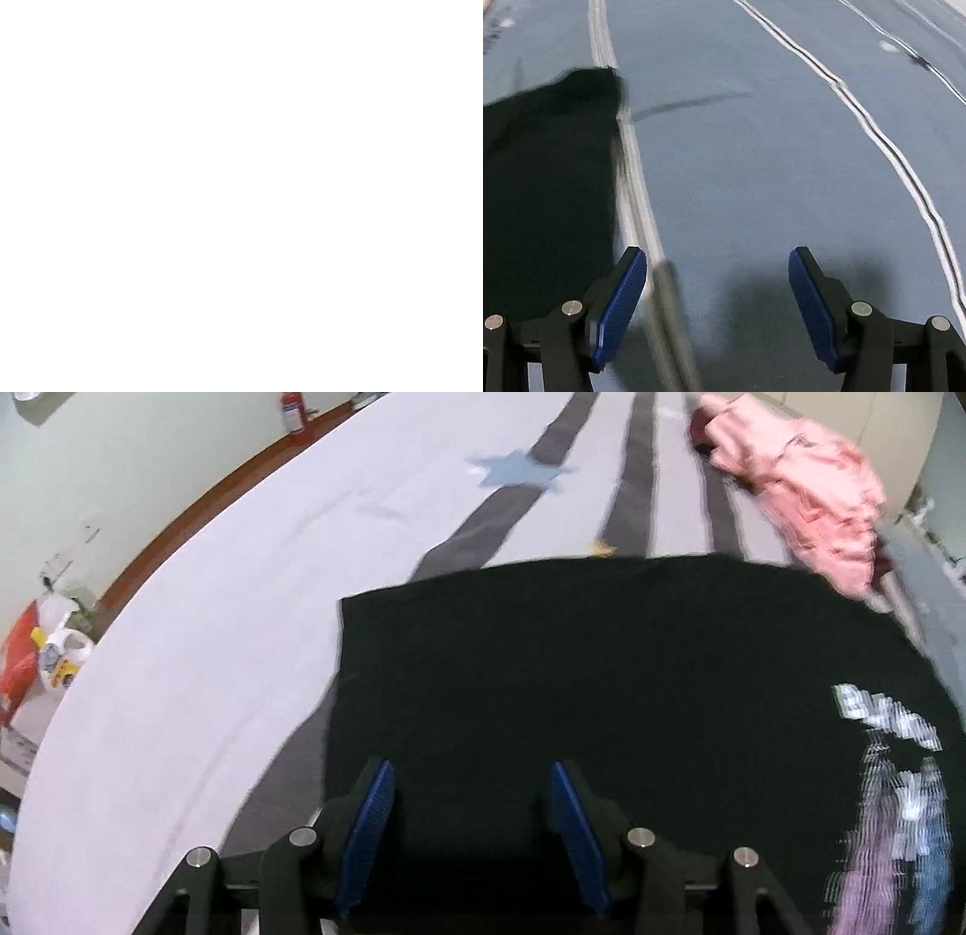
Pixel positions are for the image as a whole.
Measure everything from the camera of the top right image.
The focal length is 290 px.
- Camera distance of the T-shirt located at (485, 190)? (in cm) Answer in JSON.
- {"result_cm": 16.2}
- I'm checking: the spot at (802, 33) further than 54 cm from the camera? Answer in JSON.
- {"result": false}
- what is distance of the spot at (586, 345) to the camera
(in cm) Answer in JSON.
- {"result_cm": 6.4}
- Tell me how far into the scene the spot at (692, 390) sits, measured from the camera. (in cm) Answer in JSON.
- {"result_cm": 12.0}
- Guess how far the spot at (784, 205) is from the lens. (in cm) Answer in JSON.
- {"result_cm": 17.1}
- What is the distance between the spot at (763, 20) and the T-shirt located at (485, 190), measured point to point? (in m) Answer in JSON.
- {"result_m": 0.320}
